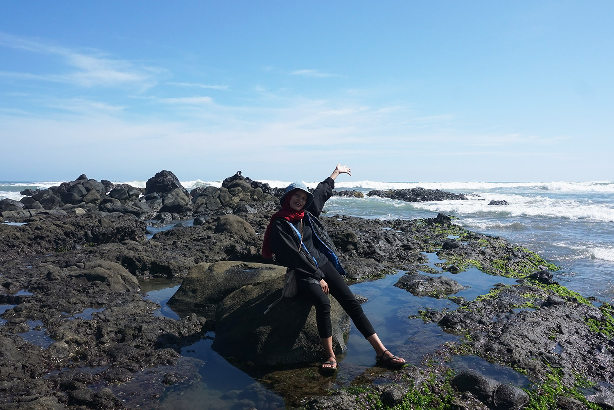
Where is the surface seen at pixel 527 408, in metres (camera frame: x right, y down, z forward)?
(2.14, 1.98, 3.87)

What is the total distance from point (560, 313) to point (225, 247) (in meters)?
8.15

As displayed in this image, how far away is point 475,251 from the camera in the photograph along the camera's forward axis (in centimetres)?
1200

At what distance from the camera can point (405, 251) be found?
12.2m

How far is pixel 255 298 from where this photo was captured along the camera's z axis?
18.7 feet

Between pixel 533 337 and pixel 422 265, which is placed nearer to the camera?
pixel 533 337

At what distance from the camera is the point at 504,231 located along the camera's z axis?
18297 mm

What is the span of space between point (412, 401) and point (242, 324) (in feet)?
7.63

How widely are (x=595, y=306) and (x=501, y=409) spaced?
4.74 metres

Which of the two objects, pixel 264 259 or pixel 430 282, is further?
pixel 264 259

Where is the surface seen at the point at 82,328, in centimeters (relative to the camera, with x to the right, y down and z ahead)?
(-313, 171, 555)

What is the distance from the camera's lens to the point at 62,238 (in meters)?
11.9

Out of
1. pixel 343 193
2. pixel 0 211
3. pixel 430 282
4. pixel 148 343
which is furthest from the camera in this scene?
pixel 343 193

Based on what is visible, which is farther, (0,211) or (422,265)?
(0,211)

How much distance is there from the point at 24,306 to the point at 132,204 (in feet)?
65.2

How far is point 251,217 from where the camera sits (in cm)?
1838

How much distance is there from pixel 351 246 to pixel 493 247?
4.81 metres

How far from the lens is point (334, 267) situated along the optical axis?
5016 millimetres

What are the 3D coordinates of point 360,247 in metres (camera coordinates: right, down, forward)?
(1.55, 1.24, 11.65)

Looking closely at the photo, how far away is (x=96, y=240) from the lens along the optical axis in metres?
12.6

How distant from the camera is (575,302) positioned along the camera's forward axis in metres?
7.03

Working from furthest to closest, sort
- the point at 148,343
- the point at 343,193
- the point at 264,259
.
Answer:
the point at 343,193 → the point at 264,259 → the point at 148,343

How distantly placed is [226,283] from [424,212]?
22506 mm
